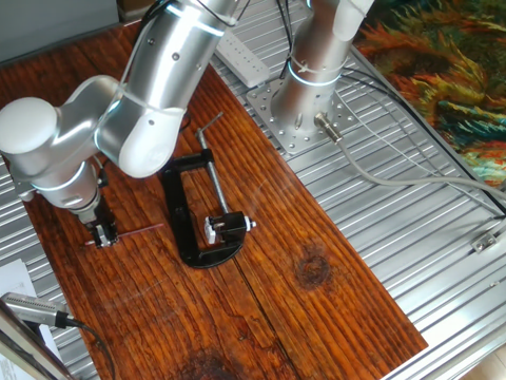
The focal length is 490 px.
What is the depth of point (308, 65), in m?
1.07
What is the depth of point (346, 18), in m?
0.93
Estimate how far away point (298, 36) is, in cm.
105.2
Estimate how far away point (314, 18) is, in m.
0.98
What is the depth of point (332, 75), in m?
1.09
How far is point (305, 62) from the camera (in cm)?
106.9
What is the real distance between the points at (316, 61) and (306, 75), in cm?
4.9
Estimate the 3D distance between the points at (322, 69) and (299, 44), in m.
0.07
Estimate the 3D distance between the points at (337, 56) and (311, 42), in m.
0.07
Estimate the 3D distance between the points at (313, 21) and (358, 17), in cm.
8.8
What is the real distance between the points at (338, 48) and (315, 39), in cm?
5.3
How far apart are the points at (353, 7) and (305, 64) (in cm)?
18.3
